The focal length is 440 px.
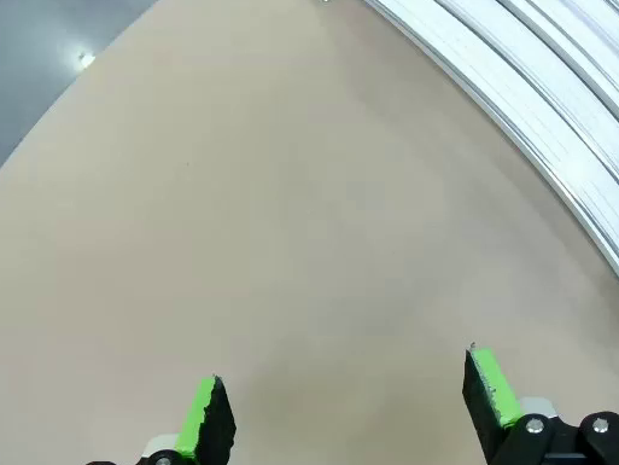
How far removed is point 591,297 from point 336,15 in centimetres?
24.5

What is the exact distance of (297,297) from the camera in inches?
9.97

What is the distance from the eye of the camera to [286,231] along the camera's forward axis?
260 millimetres

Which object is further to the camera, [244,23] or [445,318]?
[244,23]

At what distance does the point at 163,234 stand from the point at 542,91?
0.258m

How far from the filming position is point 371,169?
0.837 ft

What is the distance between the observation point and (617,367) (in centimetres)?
20.8

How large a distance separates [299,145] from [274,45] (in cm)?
7.8

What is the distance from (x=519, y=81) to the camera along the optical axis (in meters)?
0.238

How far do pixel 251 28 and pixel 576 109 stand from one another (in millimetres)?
224

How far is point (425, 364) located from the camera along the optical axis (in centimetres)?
23.3

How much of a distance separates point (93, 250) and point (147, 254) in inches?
1.90

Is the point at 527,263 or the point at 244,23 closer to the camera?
the point at 527,263

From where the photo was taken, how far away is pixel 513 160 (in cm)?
23.8

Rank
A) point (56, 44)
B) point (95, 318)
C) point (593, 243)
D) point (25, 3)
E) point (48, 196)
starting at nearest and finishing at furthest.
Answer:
1. point (593, 243)
2. point (95, 318)
3. point (48, 196)
4. point (56, 44)
5. point (25, 3)

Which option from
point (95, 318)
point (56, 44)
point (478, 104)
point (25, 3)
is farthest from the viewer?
point (25, 3)

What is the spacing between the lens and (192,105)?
0.287 m

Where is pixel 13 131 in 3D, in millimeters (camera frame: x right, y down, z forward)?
(-1236, -434, 1508)

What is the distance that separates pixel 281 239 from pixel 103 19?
171.4 cm

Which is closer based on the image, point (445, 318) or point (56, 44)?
point (445, 318)

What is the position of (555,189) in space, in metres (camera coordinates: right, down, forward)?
(0.145, -0.026, 0.230)

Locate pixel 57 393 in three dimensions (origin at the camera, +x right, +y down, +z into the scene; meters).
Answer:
(-0.193, 0.121, 0.279)

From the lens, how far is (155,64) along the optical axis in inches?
11.80
